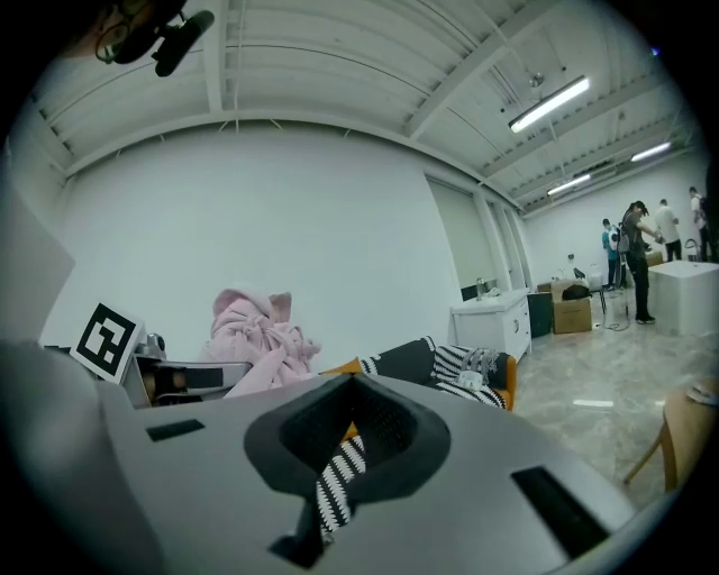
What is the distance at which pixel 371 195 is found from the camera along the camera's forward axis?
1322 mm

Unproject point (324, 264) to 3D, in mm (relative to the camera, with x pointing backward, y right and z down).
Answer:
(-1070, -229, -162)

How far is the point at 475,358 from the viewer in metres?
0.87

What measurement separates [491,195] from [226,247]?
4.00 m

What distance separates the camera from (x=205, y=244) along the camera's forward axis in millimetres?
798

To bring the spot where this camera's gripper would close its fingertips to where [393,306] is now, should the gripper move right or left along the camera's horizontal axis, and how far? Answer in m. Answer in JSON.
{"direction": "right", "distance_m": 0.254}

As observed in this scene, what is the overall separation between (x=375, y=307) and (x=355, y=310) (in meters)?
0.15

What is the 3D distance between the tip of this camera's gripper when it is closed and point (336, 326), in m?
0.95

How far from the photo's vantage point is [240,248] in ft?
2.90

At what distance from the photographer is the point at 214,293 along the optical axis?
0.79 metres

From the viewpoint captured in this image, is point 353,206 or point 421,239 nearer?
point 353,206

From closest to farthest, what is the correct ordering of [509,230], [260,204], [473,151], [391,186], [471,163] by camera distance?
1. [260,204]
2. [391,186]
3. [473,151]
4. [471,163]
5. [509,230]

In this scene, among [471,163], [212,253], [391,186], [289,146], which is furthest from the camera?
[471,163]

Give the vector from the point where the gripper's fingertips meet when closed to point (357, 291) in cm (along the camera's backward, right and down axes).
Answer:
(-102.2, -0.6, -4.2)

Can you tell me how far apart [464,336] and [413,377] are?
0.66m

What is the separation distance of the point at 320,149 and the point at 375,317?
1.49m

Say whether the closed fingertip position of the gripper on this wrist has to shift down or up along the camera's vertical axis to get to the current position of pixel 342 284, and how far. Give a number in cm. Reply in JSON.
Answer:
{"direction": "up", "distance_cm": 8.6}

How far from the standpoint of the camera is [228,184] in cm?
89.0

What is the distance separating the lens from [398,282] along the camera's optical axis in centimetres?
126.7

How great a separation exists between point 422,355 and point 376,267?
2.355 ft

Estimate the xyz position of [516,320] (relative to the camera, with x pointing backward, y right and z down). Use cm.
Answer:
(-116.9, 137.5, 27.2)

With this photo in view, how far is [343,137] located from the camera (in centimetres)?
135.2

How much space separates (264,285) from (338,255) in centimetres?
50.5

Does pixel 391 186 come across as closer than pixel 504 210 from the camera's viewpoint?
Yes

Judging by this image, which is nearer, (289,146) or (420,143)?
(289,146)

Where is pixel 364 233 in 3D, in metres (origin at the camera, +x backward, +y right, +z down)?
(-1.227, 0.036, -0.423)

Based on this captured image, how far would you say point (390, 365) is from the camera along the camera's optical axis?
103.8cm
